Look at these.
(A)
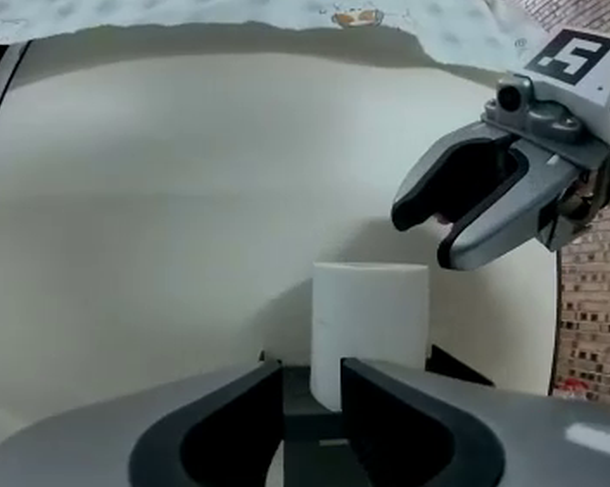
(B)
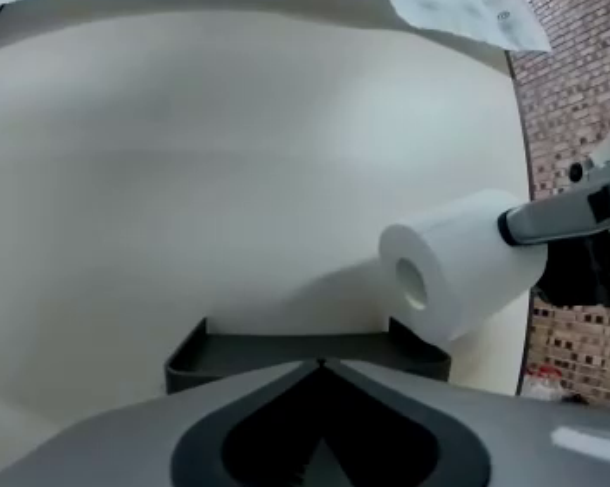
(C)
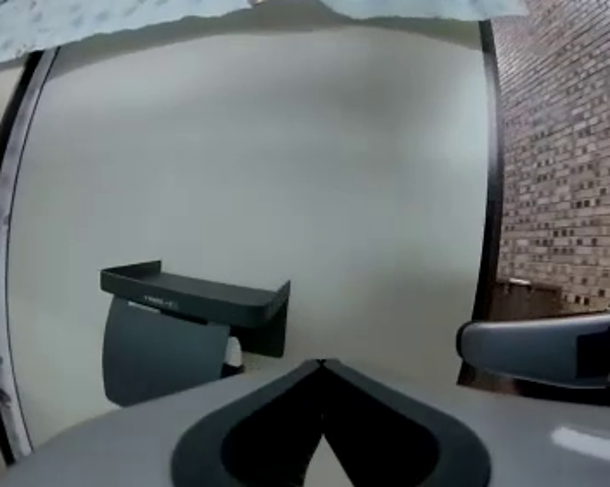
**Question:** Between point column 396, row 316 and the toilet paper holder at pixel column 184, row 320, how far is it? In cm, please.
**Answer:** Approx. 21.9 cm

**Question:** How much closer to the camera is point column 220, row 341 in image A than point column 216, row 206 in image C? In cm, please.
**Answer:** 7.6 cm

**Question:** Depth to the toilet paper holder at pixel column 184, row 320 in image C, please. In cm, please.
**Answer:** Approx. 20.7 cm

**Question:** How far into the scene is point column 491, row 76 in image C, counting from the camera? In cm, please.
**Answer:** Approx. 27.0 cm

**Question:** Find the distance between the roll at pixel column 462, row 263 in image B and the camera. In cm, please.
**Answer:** Approx. 14.5 cm

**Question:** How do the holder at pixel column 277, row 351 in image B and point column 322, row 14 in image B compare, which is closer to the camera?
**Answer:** The holder at pixel column 277, row 351 in image B

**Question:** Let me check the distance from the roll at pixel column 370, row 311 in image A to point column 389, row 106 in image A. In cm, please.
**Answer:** Approx. 25.0 cm

